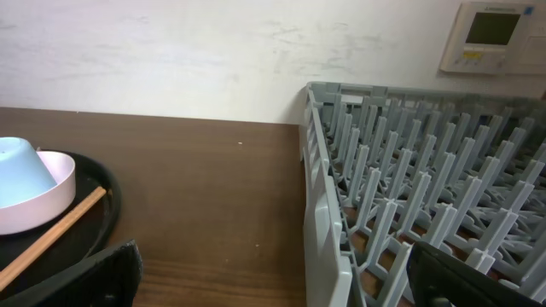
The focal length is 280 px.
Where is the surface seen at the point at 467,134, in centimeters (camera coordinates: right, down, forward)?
(37.2, -3.4, 52.0)

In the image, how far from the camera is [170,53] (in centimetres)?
55.8

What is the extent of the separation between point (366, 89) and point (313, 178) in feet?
1.133

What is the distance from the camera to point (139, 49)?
0.555 m

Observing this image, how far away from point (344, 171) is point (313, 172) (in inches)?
5.30

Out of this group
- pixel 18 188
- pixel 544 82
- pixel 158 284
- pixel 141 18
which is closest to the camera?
pixel 158 284

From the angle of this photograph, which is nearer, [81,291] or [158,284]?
[81,291]

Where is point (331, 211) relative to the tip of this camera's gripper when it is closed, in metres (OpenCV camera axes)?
(0.048, 0.011, 0.123)

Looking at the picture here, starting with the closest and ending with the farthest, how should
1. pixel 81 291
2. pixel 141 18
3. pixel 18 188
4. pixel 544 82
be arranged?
pixel 81 291 → pixel 18 188 → pixel 141 18 → pixel 544 82

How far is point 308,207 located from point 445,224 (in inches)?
5.34

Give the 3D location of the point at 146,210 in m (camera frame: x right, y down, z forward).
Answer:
(-0.162, 0.075, 0.360)

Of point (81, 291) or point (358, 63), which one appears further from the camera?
point (358, 63)

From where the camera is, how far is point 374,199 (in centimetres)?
38.7

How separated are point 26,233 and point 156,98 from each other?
361mm

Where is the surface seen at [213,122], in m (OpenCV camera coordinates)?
(-0.126, -0.067, 0.615)

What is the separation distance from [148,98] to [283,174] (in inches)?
14.24

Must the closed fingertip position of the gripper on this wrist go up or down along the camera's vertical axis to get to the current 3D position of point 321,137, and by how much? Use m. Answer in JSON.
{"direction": "up", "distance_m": 0.052}

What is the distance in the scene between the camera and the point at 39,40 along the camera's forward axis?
550mm

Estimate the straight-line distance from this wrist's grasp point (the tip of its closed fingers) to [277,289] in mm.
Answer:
202

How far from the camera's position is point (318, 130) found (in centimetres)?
35.1

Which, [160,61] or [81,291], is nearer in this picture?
[81,291]

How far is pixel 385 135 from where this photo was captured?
0.586 meters

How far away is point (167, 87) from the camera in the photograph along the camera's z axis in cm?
59.2

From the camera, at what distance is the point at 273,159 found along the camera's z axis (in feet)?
1.599

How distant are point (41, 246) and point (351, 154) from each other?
0.400m

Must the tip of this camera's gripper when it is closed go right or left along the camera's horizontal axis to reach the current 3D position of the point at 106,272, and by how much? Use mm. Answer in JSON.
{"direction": "left", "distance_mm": 45}

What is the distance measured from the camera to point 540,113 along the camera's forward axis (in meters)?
0.505
